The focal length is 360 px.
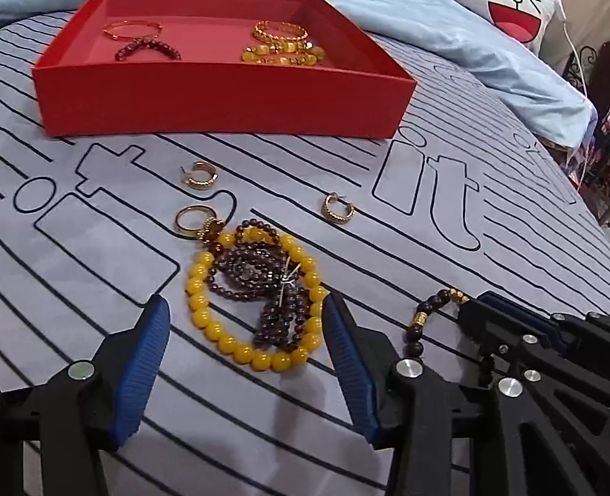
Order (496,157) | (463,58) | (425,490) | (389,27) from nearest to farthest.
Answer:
(425,490) < (496,157) < (389,27) < (463,58)

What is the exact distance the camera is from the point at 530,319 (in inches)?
5.84

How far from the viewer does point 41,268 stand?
0.128 m

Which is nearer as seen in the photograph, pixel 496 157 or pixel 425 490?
pixel 425 490

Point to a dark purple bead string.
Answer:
(272, 287)

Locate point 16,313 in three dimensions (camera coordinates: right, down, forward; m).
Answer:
(-0.117, 0.032, 0.112)

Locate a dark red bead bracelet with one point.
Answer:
(150, 44)

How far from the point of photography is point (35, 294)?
0.120 metres

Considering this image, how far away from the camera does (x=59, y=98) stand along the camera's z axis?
5.95 inches

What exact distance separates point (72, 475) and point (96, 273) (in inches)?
4.34

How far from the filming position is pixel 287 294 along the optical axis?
0.474 ft

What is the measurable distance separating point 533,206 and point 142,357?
11.94 inches

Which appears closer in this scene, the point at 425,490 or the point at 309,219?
the point at 425,490

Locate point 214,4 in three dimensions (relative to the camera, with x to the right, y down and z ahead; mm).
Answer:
(-92, -269, 322)

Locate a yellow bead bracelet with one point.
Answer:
(205, 322)

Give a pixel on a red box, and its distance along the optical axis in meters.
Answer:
(220,98), 0.186 meters

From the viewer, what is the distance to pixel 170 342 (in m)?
0.131

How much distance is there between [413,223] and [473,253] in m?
0.045

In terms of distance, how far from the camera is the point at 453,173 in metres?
0.254

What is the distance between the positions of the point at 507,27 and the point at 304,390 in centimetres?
118.3

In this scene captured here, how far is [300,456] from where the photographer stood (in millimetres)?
119
